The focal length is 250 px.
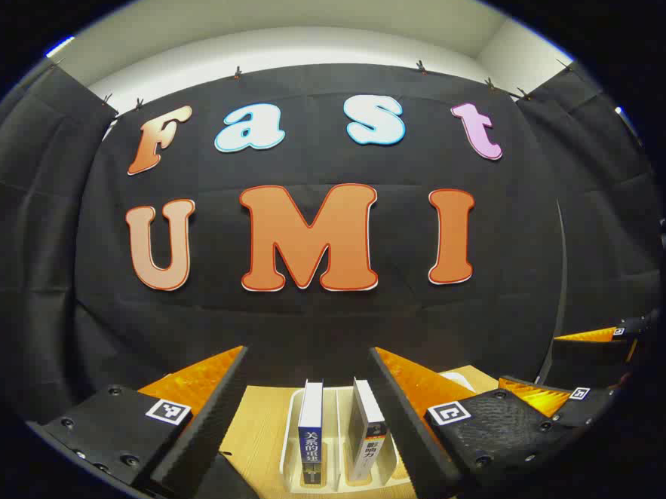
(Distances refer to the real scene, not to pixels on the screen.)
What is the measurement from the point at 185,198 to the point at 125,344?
0.703 meters

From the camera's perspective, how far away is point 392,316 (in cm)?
66.4

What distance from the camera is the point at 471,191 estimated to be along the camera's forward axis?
68.1 cm

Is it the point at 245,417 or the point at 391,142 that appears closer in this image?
the point at 245,417

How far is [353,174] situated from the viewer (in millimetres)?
646

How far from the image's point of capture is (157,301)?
61.8cm

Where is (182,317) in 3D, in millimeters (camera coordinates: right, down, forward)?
(-471, 246, 629)

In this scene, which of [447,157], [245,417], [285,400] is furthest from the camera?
[447,157]

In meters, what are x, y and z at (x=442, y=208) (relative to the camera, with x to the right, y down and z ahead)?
(0.328, -0.139, 0.660)

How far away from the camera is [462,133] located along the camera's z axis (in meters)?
0.681

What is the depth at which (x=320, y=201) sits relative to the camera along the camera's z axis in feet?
2.100

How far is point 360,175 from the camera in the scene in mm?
647

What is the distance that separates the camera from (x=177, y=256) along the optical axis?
0.615 metres

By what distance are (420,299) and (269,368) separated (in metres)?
0.522

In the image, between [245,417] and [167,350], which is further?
[167,350]

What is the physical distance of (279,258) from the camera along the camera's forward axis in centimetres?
63.8

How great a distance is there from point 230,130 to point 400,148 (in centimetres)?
52.9

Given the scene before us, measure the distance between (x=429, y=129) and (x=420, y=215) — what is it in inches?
13.98

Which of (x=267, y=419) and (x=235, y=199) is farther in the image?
(x=235, y=199)

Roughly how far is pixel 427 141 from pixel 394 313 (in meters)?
0.617

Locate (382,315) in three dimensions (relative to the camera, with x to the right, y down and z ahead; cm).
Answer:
(14.4, 21.3, 66.1)

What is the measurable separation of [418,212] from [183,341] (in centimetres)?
87.5

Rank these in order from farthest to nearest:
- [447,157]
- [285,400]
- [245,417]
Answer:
1. [447,157]
2. [285,400]
3. [245,417]
